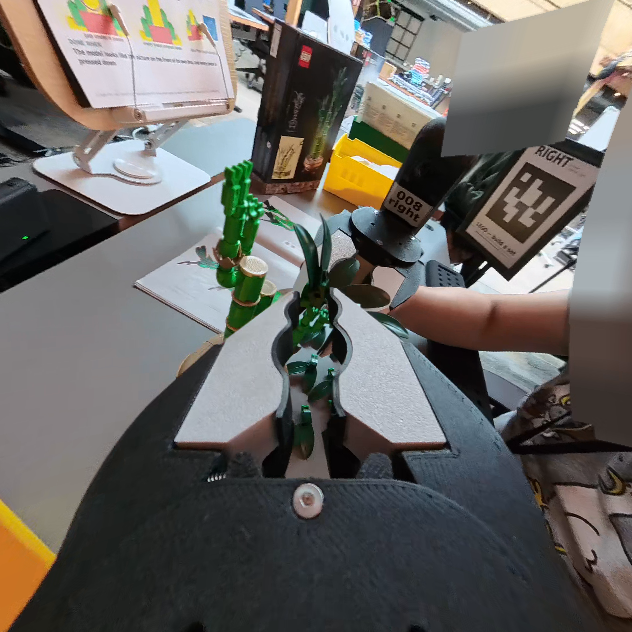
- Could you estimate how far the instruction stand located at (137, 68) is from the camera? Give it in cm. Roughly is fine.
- 31 cm
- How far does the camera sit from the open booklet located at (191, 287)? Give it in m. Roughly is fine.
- 0.35 m
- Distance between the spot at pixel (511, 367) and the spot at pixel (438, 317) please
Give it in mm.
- 1884 mm
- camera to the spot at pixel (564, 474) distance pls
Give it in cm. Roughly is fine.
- 32 cm
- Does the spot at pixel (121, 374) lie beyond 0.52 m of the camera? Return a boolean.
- False
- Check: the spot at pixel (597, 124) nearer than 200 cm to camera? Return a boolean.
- False
